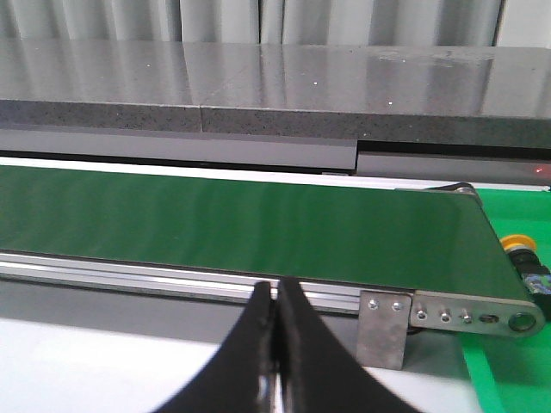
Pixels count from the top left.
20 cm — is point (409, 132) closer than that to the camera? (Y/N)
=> N
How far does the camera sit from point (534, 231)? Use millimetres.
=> 473 mm
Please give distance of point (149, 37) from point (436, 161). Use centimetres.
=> 96.6 cm
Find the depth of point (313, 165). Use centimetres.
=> 62.2 cm
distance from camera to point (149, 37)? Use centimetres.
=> 124.0 cm
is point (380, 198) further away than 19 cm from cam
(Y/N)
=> Y
